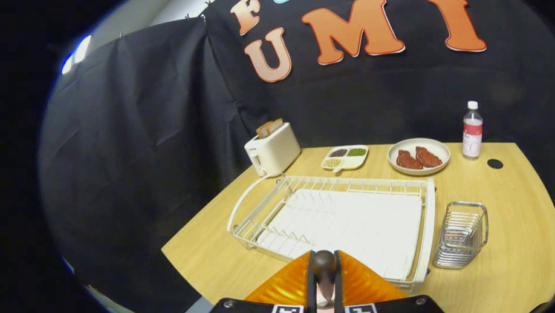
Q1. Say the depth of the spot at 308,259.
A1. 11.5 cm

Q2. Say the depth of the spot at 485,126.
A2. 39.2 cm

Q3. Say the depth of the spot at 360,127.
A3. 75.7 cm

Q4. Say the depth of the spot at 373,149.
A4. 64.8 cm

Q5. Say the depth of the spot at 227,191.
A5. 76.6 cm

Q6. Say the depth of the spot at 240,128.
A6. 113.7 cm

